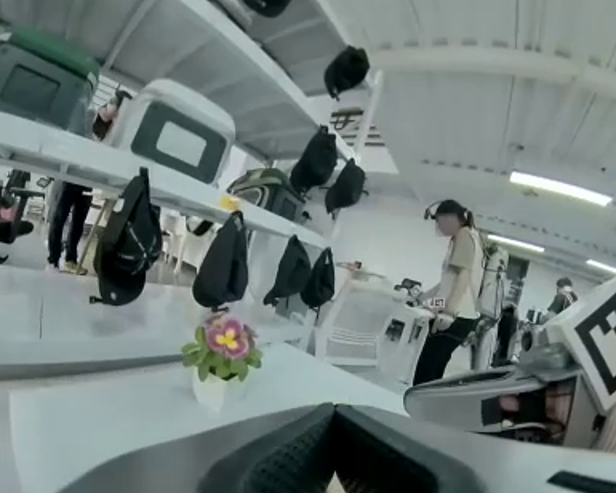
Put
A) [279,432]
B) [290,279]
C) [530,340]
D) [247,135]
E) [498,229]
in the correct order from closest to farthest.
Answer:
[279,432] → [530,340] → [290,279] → [247,135] → [498,229]

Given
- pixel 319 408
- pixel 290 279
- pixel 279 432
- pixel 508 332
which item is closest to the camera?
pixel 279 432

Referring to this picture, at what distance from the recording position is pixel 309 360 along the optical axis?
610 millimetres

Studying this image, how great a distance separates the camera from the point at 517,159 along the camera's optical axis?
240.4 centimetres

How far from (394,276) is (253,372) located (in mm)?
4345

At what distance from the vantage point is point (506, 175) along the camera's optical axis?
281.2 cm

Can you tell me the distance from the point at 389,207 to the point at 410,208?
0.419 meters

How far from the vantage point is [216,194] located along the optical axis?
0.620 m

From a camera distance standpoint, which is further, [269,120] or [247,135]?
[247,135]

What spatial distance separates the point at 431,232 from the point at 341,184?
3.914 meters

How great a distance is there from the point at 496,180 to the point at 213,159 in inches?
155.26

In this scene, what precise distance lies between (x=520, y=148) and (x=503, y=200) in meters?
1.582

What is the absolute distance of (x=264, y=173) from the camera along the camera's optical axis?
3.501 feet

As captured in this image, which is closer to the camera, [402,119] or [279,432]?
[279,432]

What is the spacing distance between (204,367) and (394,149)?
3.490 m

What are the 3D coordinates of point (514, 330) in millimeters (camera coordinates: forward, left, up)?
(2185, -2469, -920)

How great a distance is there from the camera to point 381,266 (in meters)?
4.592

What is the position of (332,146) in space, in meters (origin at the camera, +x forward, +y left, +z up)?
(0.841, -0.080, 0.355)

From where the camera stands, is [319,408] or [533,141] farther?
[533,141]

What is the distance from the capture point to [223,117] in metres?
0.667

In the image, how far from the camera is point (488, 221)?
168.17 inches

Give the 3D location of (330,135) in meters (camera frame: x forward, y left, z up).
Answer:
(0.846, -0.075, 0.399)

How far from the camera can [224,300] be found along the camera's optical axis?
60.9 centimetres
